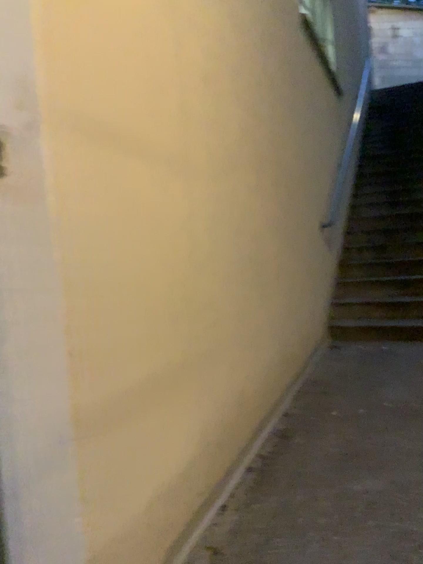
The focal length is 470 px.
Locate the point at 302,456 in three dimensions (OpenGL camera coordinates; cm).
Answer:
(39, -77, -202)

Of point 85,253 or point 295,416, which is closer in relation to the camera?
point 85,253

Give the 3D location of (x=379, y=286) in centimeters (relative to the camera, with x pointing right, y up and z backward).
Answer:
(169, -11, -477)

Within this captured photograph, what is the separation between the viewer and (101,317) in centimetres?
115

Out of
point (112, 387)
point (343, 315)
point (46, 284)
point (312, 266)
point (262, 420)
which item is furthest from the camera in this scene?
point (343, 315)

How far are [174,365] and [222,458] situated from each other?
0.56 meters

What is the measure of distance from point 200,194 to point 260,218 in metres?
0.72

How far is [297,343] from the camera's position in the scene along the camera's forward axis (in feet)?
10.1

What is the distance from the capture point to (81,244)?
1.10 meters

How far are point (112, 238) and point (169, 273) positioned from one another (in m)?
0.32

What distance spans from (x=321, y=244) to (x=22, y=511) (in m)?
3.52

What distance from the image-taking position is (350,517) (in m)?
1.57

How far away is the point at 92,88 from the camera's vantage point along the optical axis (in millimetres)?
1176

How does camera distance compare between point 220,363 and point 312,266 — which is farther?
point 312,266

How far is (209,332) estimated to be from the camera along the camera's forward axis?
5.77 feet

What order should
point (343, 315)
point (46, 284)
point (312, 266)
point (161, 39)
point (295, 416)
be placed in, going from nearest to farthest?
1. point (46, 284)
2. point (161, 39)
3. point (295, 416)
4. point (312, 266)
5. point (343, 315)

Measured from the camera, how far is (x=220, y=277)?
189 cm

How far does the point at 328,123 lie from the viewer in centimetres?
473

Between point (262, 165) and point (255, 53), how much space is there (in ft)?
1.96

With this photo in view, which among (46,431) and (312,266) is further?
(312,266)

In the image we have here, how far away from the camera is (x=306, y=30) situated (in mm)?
4027

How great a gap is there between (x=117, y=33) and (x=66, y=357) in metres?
0.87

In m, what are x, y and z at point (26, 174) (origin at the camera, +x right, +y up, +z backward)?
(-0.41, 0.23, -1.06)
